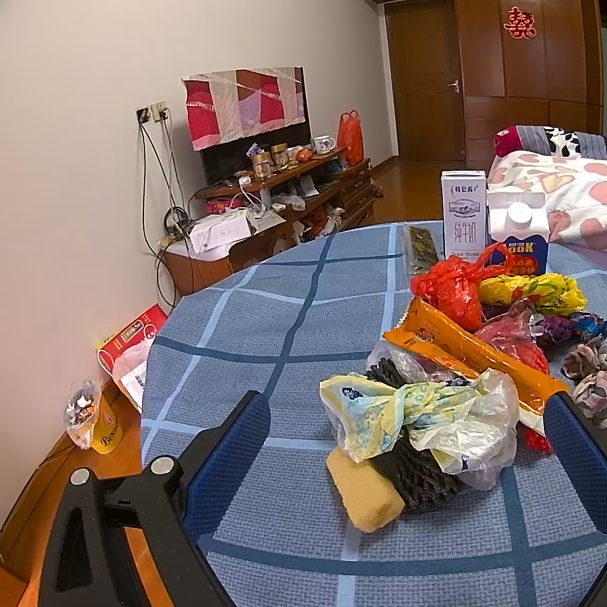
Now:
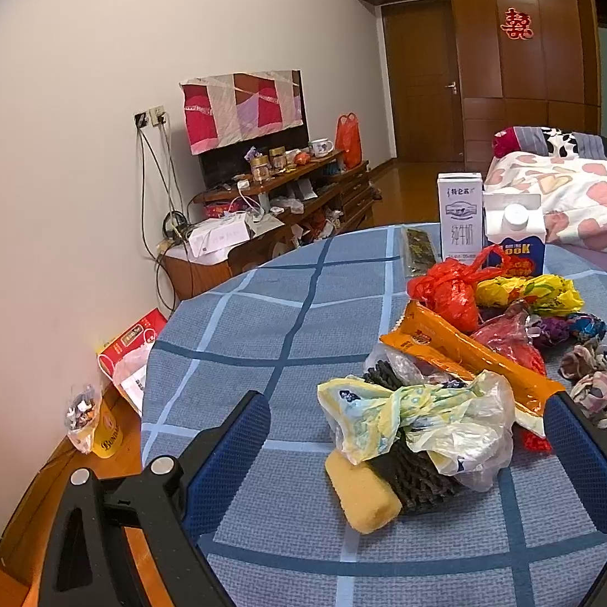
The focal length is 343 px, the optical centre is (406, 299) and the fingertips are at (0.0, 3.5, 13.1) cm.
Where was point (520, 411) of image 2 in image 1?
[524, 410]
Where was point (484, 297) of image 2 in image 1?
[487, 295]
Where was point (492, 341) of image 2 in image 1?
[496, 339]
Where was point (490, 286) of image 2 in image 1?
[493, 284]
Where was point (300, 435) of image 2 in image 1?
[301, 433]
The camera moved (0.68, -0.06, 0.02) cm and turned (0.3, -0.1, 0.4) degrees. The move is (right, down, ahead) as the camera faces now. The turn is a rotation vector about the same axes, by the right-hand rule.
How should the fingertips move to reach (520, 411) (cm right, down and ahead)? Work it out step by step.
Same point in image 1: (524, 410)
Lens distortion: too large to triangulate
Depth ≈ 21.6 cm
Right of the camera ≈ 7.8 cm
Down from the camera ≈ 7.7 cm
Offset = (right, down, depth) − fingertips = (7.8, 7.7, 21.6) − (0.0, 3.5, 13.1) = (7.8, 4.2, 8.5) cm
Would the fingertips close on that exact spot? no
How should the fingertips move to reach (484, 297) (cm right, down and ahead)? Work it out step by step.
Same point in image 1: (487, 295)
Lens distortion: small
Corrected for the turn = (487, 295) rotated by (-0.3, 0.1, -0.4) degrees = (488, 296)
Disparity in x = 488 − 484 = 4 px, too small to triangulate
Depth ≈ 32.4 cm
Right of the camera ≈ 7.5 cm
Down from the camera ≈ -0.1 cm
Offset = (right, down, depth) − fingertips = (7.5, -0.1, 32.4) − (0.0, 3.5, 13.1) = (7.5, -3.6, 19.3) cm
Would the fingertips close on that exact spot? no
